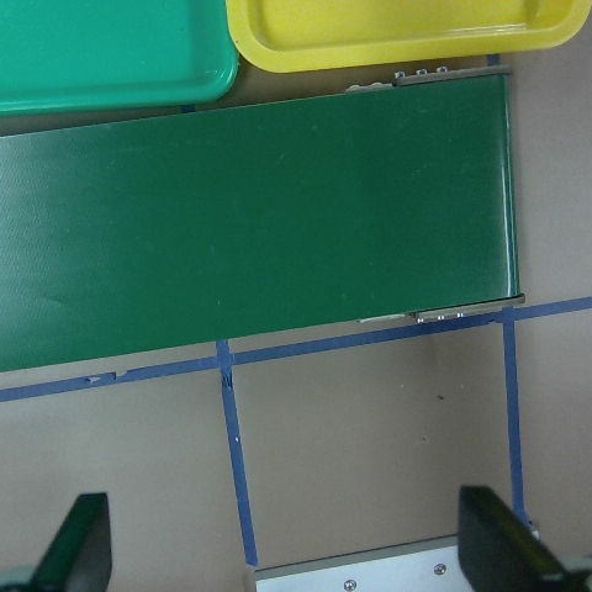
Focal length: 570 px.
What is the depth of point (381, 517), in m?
0.497
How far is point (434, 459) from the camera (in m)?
0.491
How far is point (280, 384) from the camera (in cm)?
47.0
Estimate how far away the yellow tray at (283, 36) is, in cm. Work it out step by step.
Real size ≈ 24.6 cm
Opposite edges: (232, 35), (572, 35)
Size in pixels = 572 - 232 = 340 px
Distance from the camera = focal length × real size / size in pixels = 570 × 24.6 / 340 = 41.2 cm
